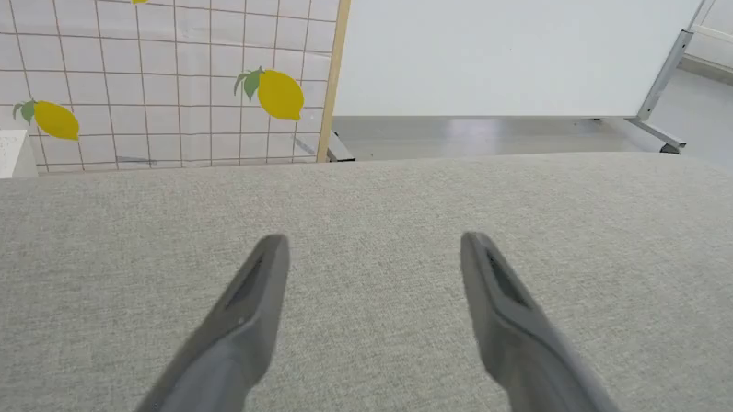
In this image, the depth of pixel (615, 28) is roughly 122.9 cm.
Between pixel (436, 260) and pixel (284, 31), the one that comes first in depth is pixel (436, 260).
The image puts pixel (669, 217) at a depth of 33.7 cm.
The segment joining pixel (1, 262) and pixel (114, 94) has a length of 56.9 cm.
